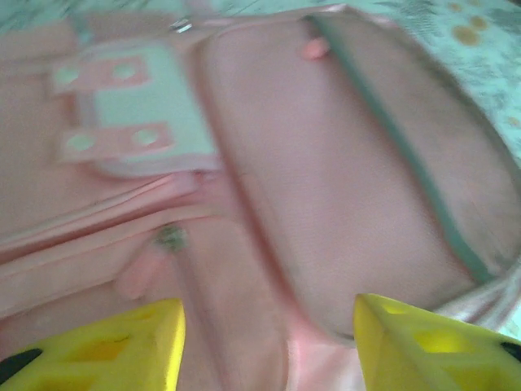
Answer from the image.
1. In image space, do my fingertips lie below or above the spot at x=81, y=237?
Below.
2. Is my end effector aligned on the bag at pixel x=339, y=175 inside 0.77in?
No.
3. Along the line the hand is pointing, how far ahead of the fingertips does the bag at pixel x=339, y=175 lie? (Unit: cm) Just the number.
10.7
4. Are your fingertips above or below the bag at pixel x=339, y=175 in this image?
Below.
